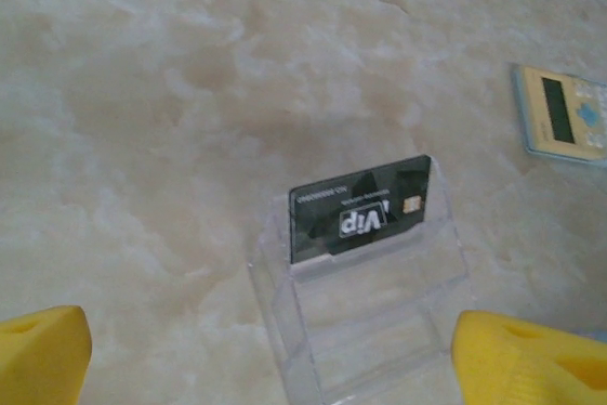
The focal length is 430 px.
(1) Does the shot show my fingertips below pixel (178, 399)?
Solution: No.
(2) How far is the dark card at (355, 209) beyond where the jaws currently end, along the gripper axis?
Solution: 12.1 cm.
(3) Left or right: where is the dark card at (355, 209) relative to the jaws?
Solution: Right.
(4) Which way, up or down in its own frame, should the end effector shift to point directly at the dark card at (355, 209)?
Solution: Down.
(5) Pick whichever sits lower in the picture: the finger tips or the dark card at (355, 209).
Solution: The finger tips.
